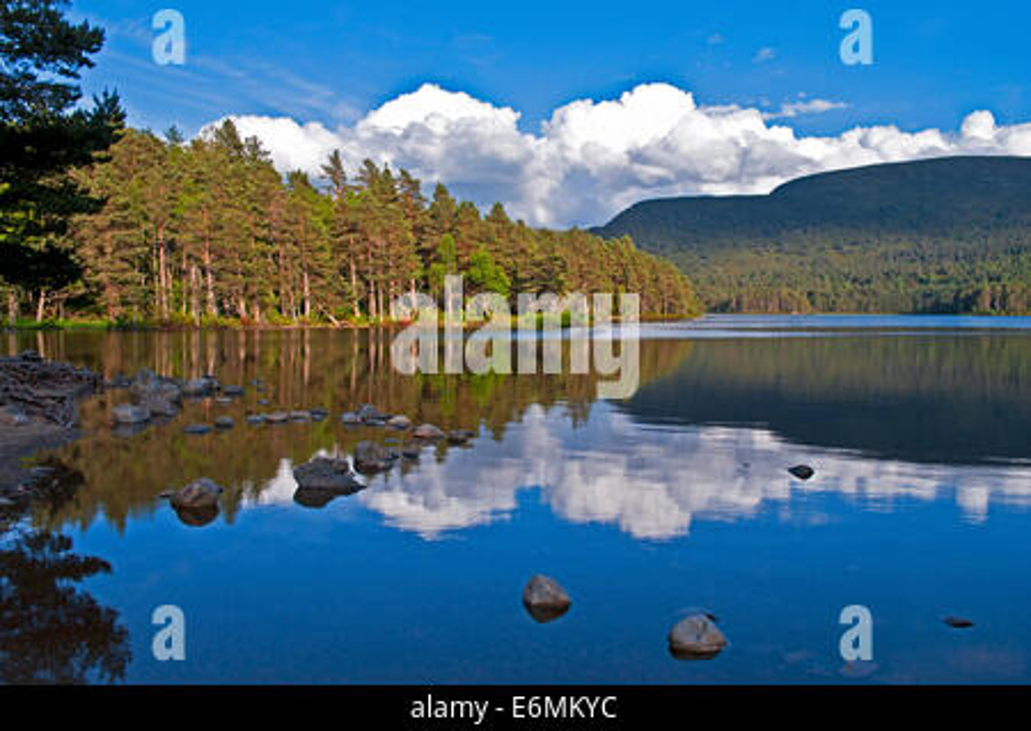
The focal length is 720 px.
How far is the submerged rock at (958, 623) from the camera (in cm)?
863.3
